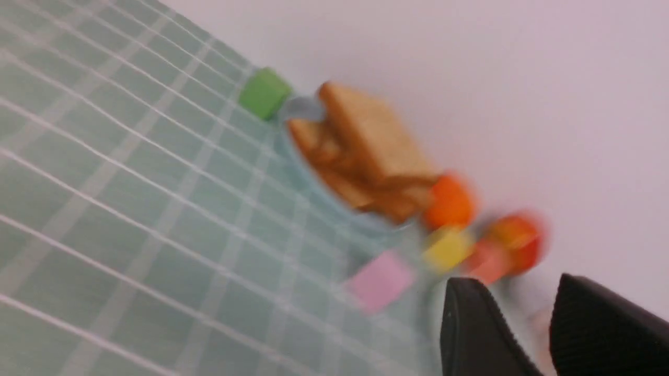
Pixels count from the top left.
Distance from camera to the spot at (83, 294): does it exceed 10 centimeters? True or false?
true
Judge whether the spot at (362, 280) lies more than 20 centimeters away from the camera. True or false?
true
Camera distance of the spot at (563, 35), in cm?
53.3 centimeters, roughly.
